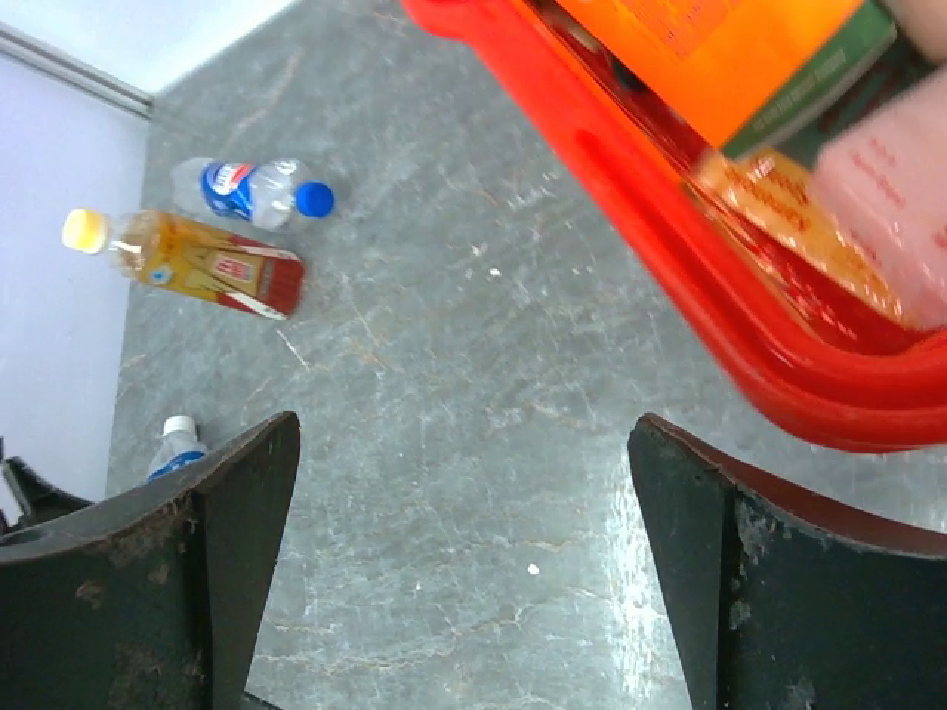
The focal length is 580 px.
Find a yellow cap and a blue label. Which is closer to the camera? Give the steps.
Yellow cap: at (86, 228), depth ≈ 41.8 cm
Blue label: at (225, 181), depth ≈ 54.9 cm
Comparison: 41.8 < 54.9
Answer: yellow cap
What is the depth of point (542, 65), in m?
0.12
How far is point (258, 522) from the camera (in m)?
0.12
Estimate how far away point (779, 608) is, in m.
0.08
